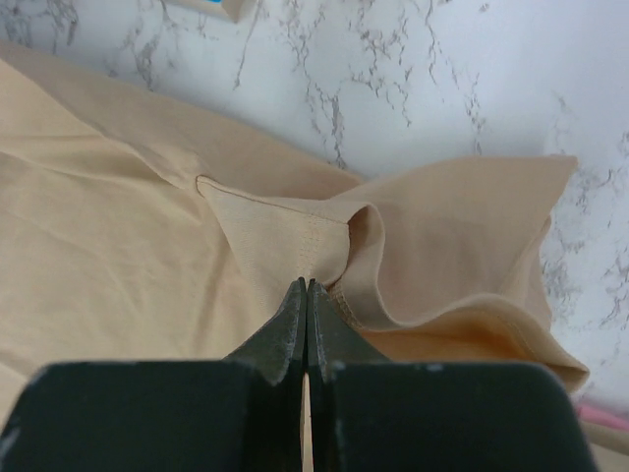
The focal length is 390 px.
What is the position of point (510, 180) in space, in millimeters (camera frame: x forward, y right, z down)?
(246, 127, -36)

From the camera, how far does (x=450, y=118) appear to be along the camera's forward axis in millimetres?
266

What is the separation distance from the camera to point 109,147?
0.911ft

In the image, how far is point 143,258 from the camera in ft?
0.981

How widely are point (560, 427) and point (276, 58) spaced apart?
0.287m

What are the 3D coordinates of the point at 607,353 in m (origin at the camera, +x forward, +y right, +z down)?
(0.271, 0.210, 0.083)

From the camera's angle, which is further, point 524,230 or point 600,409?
point 600,409

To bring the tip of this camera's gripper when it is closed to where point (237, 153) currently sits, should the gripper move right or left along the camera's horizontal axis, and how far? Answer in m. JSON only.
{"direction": "left", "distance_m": 0.050}

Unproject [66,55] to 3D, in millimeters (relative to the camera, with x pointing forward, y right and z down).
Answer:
(291, -189, -139)

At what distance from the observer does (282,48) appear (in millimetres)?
274

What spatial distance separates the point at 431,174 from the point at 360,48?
104mm

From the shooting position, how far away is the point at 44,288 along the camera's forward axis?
31.2 cm

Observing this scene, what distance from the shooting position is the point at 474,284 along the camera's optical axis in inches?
9.85

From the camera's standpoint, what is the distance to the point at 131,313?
305 mm

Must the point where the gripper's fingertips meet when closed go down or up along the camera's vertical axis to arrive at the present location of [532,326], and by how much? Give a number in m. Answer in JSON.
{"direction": "down", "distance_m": 0.023}

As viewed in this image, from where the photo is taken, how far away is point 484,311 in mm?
189

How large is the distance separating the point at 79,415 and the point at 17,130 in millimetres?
328

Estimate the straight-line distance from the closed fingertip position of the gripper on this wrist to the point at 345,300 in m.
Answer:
0.027

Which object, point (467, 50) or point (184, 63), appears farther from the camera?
point (184, 63)

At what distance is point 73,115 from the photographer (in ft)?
0.834

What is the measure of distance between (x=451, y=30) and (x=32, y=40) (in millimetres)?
312

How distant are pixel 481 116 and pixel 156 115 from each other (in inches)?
8.86

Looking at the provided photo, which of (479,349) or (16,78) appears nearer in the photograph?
(479,349)

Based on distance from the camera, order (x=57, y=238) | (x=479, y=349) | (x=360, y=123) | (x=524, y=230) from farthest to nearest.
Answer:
(x=57, y=238)
(x=360, y=123)
(x=524, y=230)
(x=479, y=349)

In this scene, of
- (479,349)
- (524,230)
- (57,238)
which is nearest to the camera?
(479,349)

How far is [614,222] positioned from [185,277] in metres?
0.311

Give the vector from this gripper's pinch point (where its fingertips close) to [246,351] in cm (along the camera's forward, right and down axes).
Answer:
(-6.5, -1.3, 0.4)
